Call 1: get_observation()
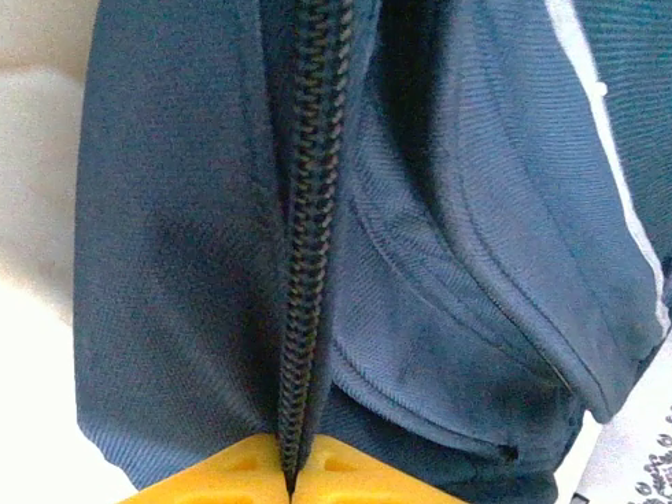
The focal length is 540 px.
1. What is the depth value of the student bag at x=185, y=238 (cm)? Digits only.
9.6
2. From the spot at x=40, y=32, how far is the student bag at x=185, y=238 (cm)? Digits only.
5.1
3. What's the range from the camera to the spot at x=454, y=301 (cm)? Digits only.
15.7
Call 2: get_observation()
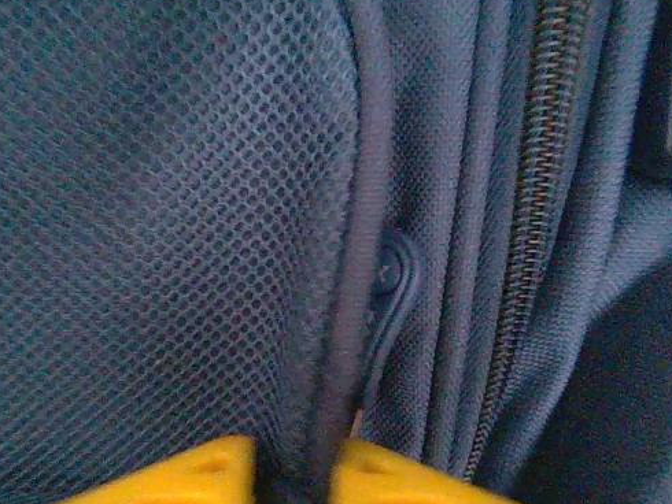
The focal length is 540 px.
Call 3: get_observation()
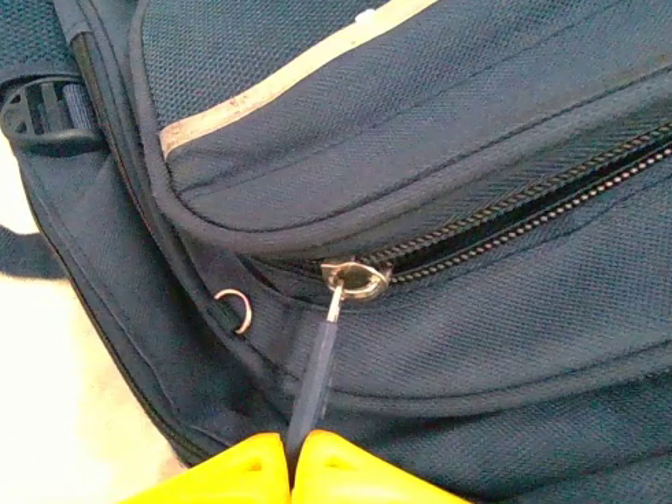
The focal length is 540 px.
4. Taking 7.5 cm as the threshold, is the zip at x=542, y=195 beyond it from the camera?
Yes.
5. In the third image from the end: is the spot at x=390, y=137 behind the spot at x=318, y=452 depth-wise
Yes.
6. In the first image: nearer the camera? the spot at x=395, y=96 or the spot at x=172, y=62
spot at x=172, y=62
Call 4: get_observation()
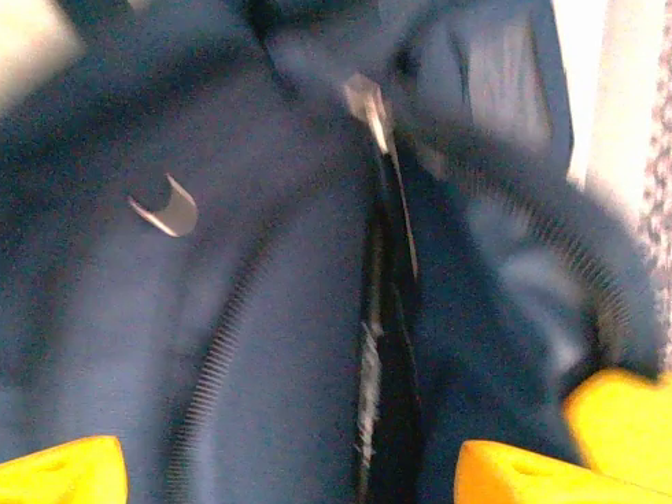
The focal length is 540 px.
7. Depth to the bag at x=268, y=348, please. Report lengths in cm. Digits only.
20.5
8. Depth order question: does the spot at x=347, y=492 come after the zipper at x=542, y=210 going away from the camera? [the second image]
No.
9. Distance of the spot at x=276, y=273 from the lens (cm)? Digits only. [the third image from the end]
8.5
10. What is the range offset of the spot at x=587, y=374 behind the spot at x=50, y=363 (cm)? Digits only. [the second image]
2.7
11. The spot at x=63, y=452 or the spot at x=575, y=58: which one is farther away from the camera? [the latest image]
spot at x=575, y=58
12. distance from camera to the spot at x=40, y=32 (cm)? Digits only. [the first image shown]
10.1
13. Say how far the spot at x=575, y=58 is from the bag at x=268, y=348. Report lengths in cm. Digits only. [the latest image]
48.6
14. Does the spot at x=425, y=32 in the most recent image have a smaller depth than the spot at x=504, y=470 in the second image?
No.
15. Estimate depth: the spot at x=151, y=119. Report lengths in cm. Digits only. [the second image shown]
8.2
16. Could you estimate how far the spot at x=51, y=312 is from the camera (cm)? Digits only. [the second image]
8.7
